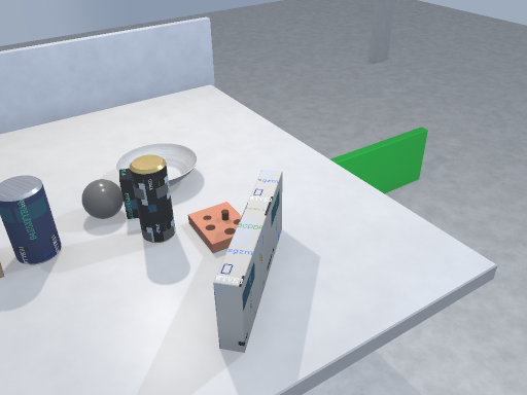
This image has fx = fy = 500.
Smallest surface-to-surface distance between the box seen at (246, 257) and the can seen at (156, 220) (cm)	13.4cm
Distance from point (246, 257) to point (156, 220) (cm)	22.8cm
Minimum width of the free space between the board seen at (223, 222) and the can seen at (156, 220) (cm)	2.6cm
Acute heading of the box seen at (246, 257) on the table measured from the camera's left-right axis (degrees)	78°
